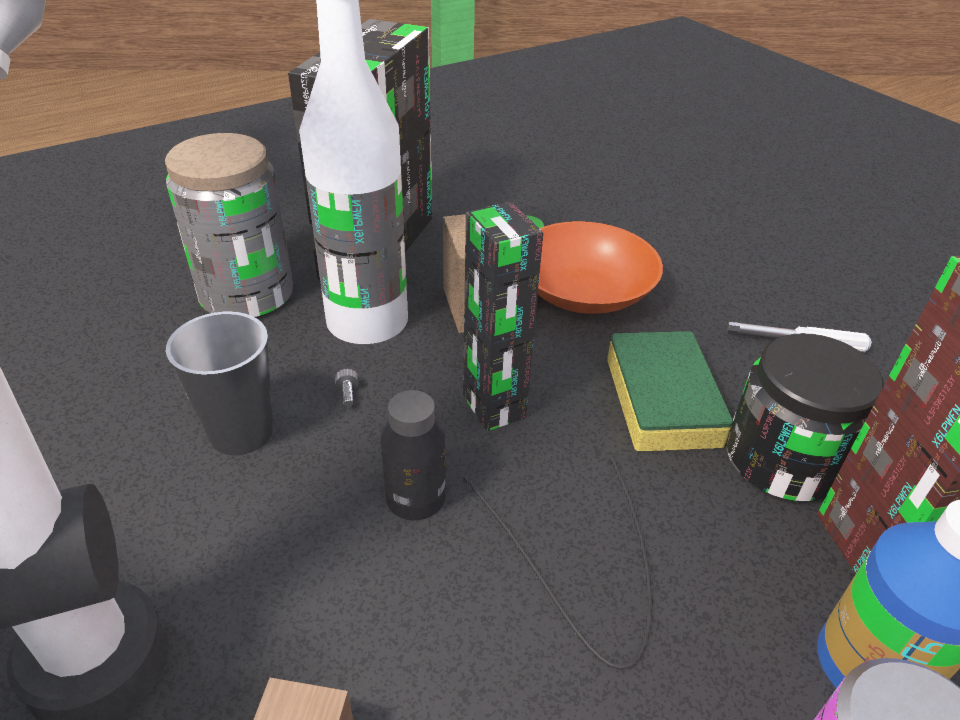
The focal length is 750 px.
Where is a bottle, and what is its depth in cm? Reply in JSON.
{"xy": [413, 457], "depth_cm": 48.8}
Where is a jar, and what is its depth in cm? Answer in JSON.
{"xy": [801, 414], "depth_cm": 50.0}
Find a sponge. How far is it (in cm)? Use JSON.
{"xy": [667, 392], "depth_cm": 59.2}
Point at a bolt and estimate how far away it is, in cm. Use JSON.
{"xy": [347, 384], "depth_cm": 61.5}
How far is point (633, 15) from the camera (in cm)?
329.3
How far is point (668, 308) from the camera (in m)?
0.72
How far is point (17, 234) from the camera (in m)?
0.80
